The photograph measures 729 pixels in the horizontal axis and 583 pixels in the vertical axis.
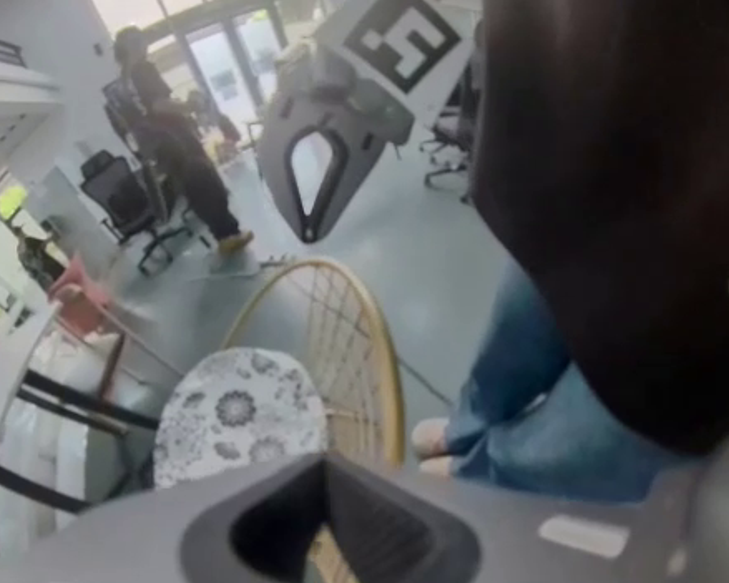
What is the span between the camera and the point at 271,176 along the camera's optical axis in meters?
0.176

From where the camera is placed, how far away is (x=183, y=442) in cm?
39.4

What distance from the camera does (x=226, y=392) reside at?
46.4 centimetres

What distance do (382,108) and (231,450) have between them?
58.0 cm

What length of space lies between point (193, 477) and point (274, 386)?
0.269 metres

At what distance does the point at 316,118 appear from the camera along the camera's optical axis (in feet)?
0.523

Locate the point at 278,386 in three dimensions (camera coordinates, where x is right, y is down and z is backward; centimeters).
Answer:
(-17.4, 19.3, -46.5)

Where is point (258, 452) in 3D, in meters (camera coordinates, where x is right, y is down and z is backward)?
(-0.199, 0.311, -0.392)

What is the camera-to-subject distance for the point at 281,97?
0.469 ft

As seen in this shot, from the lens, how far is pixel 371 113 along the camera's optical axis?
17.0cm

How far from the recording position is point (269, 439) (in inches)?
16.06

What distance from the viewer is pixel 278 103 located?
0.474 feet

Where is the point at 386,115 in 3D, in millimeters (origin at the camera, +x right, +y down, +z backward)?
(19, -131, -172)

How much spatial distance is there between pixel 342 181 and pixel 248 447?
0.493 m

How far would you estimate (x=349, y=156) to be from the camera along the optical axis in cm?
19.3

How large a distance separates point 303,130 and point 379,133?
0.189 feet
